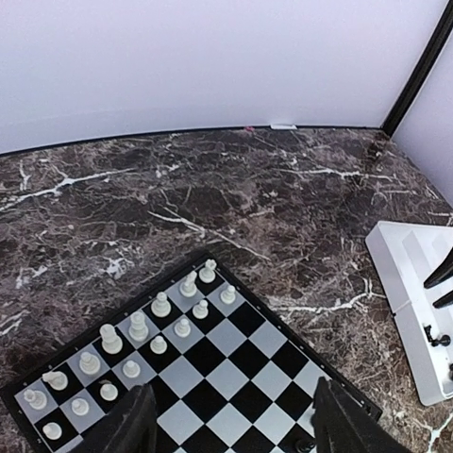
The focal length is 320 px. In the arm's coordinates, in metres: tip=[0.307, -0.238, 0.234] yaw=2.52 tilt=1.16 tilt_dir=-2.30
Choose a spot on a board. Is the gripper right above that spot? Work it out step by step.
Board: pixel (234, 384)
Spot straight below the gripper: (178, 439)
Gap right in the image: about 0.050 m
Gap up in the image: about 0.057 m
Image right, in the arm's axes = (cos(yaw), sin(yaw)) = (cos(2.52), sin(2.52)) = (-0.813, 0.582)
Image up, in the arm's axes = (-sin(yaw), cos(yaw)) = (-0.582, -0.813)
Move = gap right * image right + gap up * image up = 0.050 * (-0.813, 0.582) + 0.057 * (-0.582, -0.813) = (-0.074, -0.017) m
Target = tip + move = (0.307, -0.238) + (-0.074, -0.017) = (0.233, -0.255) m
Distance to move = sqrt((-0.074)^2 + (-0.017)^2) = 0.076 m
Lined up (within 0.02 m)? 0.076 >= 0.02, so no
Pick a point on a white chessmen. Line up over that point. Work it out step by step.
White chessmen: pixel (161, 307)
Spot straight below the gripper: (178, 439)
Gap right in the image: about -0.026 m
Gap up in the image: about 0.125 m
Image right, in the arm's axes = (cos(yaw), sin(yaw)) = (cos(2.52), sin(2.52)) = (-0.813, 0.582)
Image up, in the arm's axes = (-sin(yaw), cos(yaw)) = (-0.582, -0.813)
Move = gap right * image right + gap up * image up = -0.026 * (-0.813, 0.582) + 0.125 * (-0.582, -0.813) = (-0.052, -0.117) m
Target = tip + move = (0.307, -0.238) + (-0.052, -0.117) = (0.255, -0.355) m
Distance to move = sqrt((-0.052)^2 + (-0.117)^2) = 0.128 m
Lined up before moving (within 0.02 m)? 0.128 >= 0.02, so no
